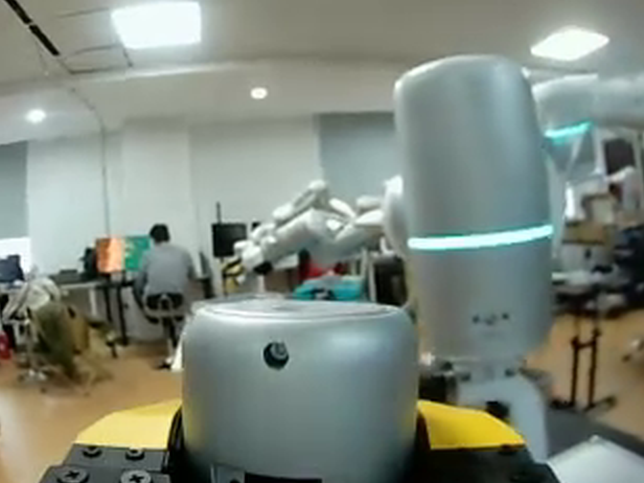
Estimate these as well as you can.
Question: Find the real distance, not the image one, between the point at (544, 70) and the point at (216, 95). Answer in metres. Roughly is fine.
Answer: 3.6 meters

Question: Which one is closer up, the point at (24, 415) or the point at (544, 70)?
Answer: The point at (24, 415)

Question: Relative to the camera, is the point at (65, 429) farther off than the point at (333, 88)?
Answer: No

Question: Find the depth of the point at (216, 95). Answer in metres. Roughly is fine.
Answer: 4.1 meters

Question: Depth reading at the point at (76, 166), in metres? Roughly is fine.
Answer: 4.5 meters

